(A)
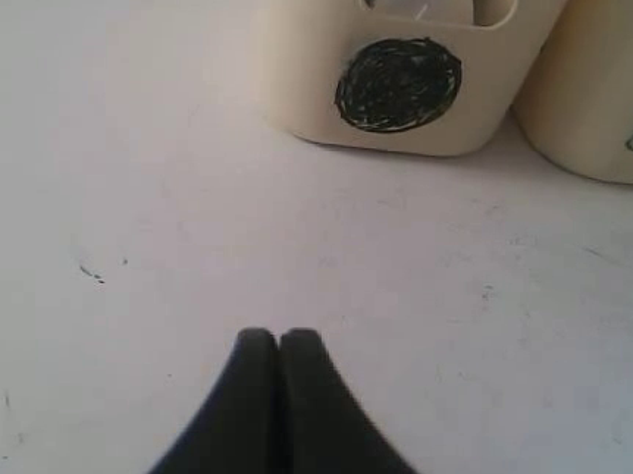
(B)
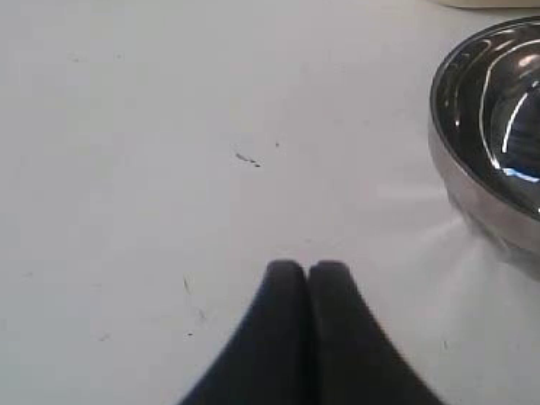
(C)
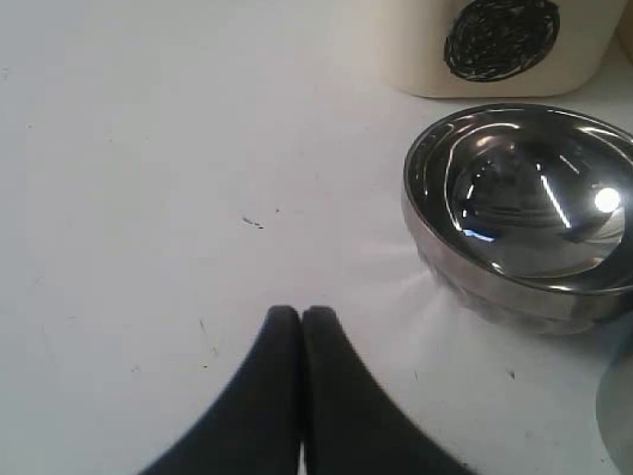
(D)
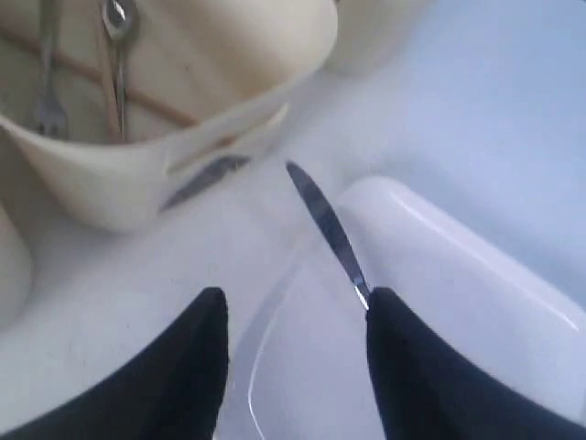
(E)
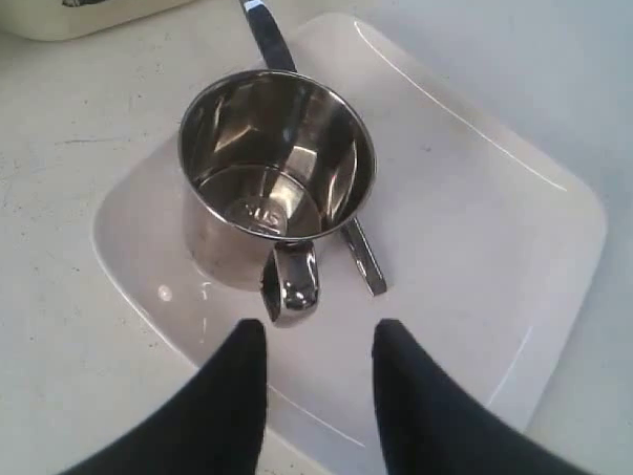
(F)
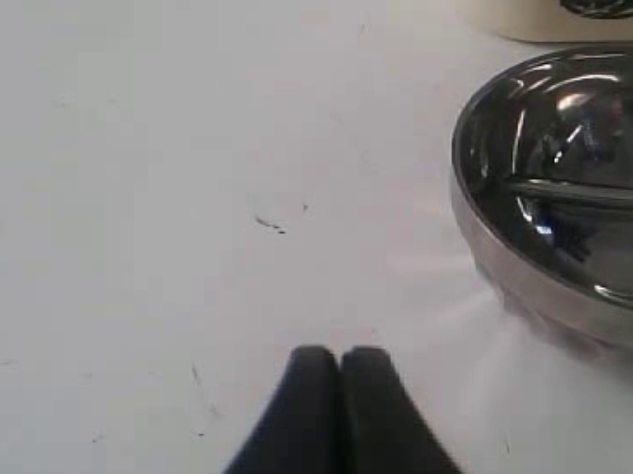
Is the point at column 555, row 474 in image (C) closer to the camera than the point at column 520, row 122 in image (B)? Yes.
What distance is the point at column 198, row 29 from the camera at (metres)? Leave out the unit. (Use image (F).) 0.42
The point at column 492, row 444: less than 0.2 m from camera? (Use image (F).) No.
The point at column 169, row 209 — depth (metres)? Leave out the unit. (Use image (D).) 0.31
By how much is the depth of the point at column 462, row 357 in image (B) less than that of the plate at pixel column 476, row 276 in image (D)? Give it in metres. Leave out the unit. 0.10
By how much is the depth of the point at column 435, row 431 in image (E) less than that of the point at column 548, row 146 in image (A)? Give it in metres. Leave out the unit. 0.39
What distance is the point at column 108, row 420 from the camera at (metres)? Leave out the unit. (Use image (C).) 0.24
